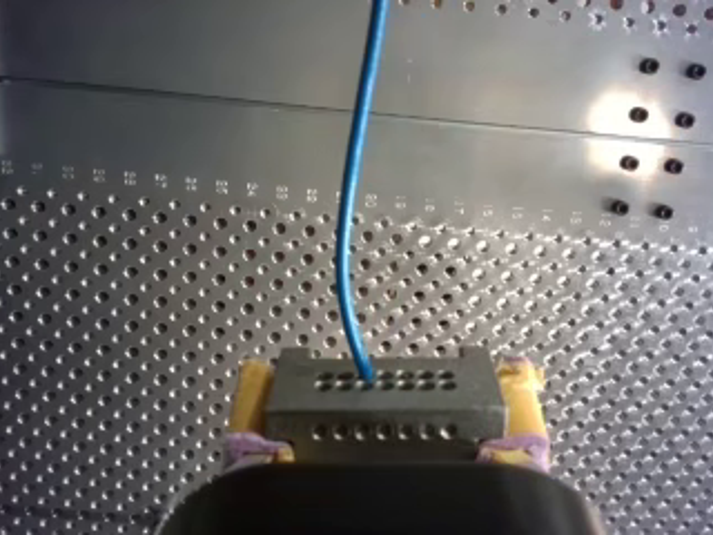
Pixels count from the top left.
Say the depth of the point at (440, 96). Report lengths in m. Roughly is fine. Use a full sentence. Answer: From where the picture was taken, the point at (440, 96) is about 0.44 meters away.
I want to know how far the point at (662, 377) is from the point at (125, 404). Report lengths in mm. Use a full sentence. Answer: The vector from the point at (662, 377) to the point at (125, 404) has a length of 399 millimeters.
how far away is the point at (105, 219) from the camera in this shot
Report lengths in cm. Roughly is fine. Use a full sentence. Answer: The range from the camera to the point at (105, 219) is 46 centimeters.
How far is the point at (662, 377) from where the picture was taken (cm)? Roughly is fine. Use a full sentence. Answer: The range from the camera to the point at (662, 377) is 49 centimeters.
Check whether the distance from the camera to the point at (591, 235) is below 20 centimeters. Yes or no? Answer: No.
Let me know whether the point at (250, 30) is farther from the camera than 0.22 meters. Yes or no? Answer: Yes.
